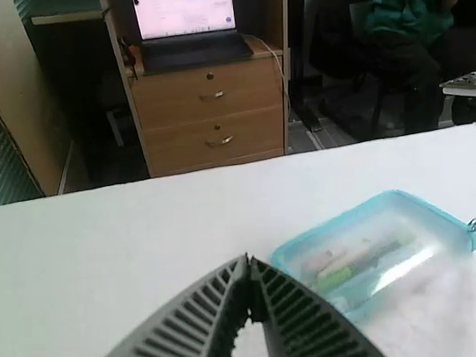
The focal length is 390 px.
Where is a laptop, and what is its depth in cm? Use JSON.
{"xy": [185, 11], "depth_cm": 148.1}
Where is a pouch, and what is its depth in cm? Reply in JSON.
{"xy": [369, 253], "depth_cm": 47.8}
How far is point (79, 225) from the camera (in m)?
0.549
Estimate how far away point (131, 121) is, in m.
2.142
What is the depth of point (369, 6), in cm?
217.7
